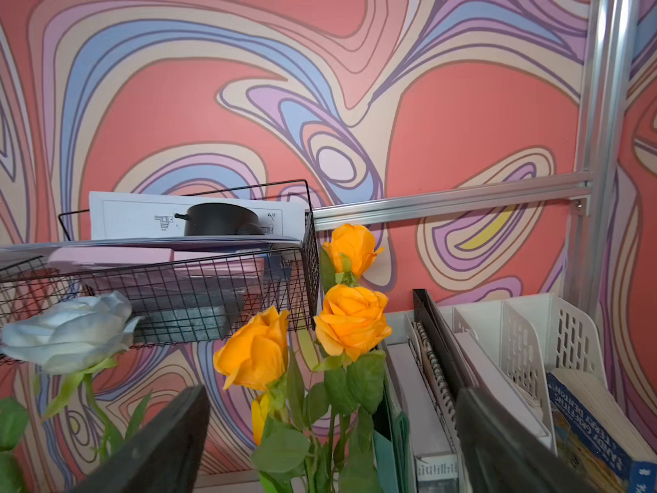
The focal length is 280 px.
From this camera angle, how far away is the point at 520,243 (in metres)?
0.451

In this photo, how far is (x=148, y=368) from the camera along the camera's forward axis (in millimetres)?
534

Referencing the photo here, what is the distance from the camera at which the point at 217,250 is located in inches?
11.34

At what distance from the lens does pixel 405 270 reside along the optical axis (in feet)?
1.553

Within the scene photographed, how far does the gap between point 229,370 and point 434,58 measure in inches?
17.50

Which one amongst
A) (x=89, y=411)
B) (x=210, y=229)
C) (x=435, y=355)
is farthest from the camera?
(x=89, y=411)

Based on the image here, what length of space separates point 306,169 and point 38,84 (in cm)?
40.5

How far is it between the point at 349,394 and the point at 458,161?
35.1 cm

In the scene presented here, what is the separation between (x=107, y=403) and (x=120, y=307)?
444 mm

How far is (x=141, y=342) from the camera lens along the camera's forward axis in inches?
11.51

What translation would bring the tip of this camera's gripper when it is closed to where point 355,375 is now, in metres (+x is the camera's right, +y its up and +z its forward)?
(0.022, -0.061, 0.159)

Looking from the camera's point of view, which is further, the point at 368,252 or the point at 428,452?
the point at 368,252

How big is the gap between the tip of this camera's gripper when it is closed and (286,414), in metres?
0.162

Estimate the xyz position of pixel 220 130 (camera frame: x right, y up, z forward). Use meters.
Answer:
(-0.165, 0.167, 0.429)

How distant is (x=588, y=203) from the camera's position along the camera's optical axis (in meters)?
0.394

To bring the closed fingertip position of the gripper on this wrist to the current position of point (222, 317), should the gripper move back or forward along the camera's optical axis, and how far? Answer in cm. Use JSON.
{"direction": "forward", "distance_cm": 19.6}

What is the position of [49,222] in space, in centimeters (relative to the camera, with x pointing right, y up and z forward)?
(-45.7, 3.7, 46.8)

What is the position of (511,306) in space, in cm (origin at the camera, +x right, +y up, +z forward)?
(29.4, -8.9, 43.1)

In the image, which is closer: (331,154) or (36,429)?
(331,154)

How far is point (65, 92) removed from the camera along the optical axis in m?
0.420

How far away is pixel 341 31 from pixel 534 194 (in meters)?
0.354

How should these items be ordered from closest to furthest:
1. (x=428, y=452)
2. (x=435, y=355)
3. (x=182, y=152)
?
(x=428, y=452) → (x=435, y=355) → (x=182, y=152)

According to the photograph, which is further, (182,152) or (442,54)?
(182,152)

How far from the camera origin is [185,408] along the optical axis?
0.086 metres

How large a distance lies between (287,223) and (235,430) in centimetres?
43.0

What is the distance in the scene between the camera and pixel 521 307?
1.501 feet

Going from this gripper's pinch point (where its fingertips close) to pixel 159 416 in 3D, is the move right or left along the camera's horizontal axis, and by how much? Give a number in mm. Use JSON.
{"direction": "left", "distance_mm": 53}
